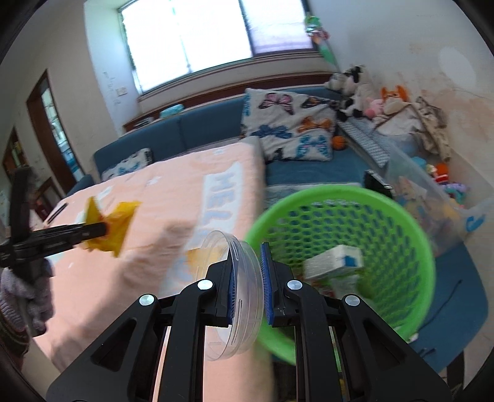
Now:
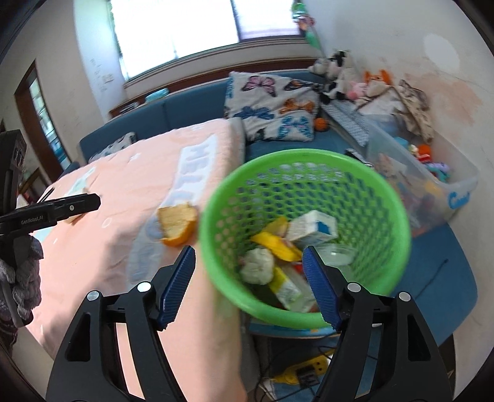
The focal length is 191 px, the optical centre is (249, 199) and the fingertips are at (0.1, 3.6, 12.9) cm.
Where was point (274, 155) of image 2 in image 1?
[307, 192]
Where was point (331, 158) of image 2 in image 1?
[362, 196]
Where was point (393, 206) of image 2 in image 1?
[420, 246]
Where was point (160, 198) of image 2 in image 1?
[186, 235]
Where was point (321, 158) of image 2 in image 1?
[352, 195]
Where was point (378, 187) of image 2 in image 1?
[407, 227]
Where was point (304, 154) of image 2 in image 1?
[336, 190]
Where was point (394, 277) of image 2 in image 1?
[419, 317]
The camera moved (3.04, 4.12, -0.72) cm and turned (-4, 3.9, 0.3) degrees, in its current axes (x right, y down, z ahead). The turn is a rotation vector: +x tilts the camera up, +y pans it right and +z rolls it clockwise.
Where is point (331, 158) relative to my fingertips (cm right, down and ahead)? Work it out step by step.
Match in image 1: (362, 196)
Lens distortion: too large to triangulate
Depth by eye ≈ 29.0 cm
Right of the camera ≈ 13.7 cm
Down from the camera ≈ -6.7 cm
Offset = (right, down, depth) − fingertips = (13.7, -6.7, 29.0) − (0.1, 3.6, 12.9) = (13.6, -10.3, 16.1) cm
Between the fingers? no
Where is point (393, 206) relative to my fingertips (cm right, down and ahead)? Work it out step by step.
Match in image 1: (420, 246)
Lens distortion: too large to triangulate
Depth by eye ≈ 19.9 cm
Right of the camera ≈ 19.1 cm
Down from the camera ≈ 0.9 cm
Offset = (right, down, depth) − fingertips = (19.1, 0.9, 19.9) − (0.1, 3.6, 12.9) = (19.0, -2.7, 7.0) cm
Between the fingers? no
